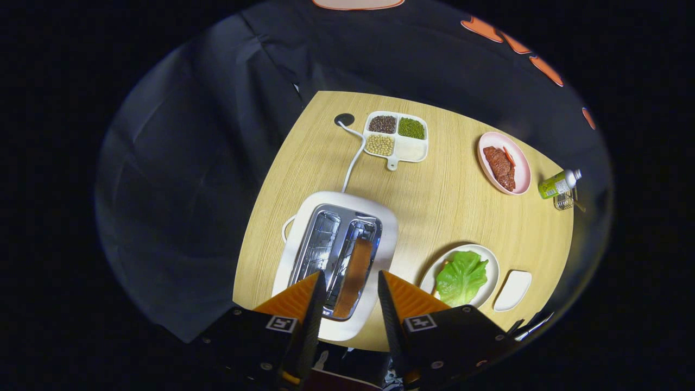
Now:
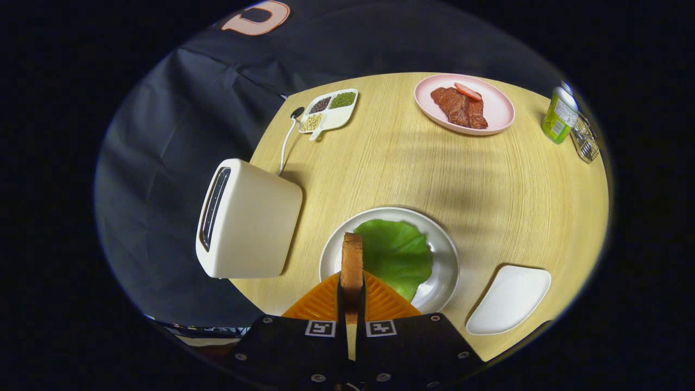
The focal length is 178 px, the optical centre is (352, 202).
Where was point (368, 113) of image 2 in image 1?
[437, 153]
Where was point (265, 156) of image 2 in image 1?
[305, 165]
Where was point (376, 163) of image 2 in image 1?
[451, 206]
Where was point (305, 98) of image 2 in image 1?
[349, 103]
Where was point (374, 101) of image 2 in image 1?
[440, 140]
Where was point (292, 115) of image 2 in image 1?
[336, 120]
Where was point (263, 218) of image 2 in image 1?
hidden
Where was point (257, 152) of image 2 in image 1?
[284, 155]
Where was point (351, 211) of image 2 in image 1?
[434, 245]
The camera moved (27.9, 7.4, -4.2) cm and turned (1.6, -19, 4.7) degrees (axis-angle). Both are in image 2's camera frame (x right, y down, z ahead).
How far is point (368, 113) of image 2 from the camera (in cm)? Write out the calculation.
In image 1: (437, 153)
Lens distortion: too large to triangulate
Depth ≈ 34.8 cm
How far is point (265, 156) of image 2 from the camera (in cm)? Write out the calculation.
In image 1: (305, 165)
Lens distortion: too large to triangulate
Depth ≈ 47.6 cm
